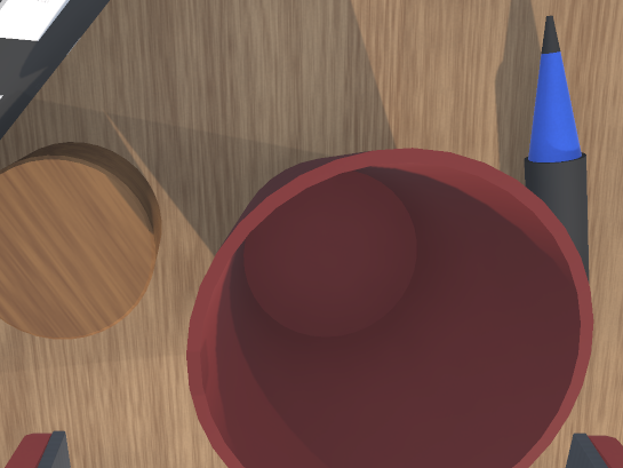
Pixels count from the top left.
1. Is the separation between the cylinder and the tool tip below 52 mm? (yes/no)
No
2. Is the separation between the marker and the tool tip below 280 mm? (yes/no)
Yes
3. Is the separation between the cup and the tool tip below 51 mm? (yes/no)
No
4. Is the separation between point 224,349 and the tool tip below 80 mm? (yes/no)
Yes
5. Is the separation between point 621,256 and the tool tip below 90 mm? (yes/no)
No
